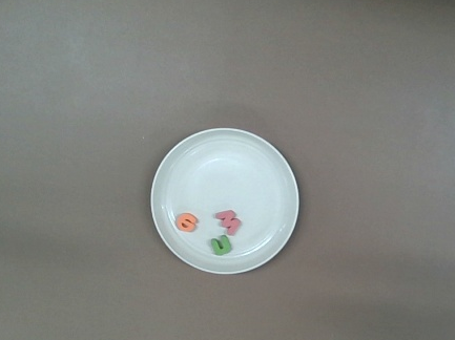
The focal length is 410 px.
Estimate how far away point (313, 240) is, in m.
0.579
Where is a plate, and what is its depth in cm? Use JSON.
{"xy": [223, 168], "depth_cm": 55.7}
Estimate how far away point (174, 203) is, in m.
0.563
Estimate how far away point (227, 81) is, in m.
0.549
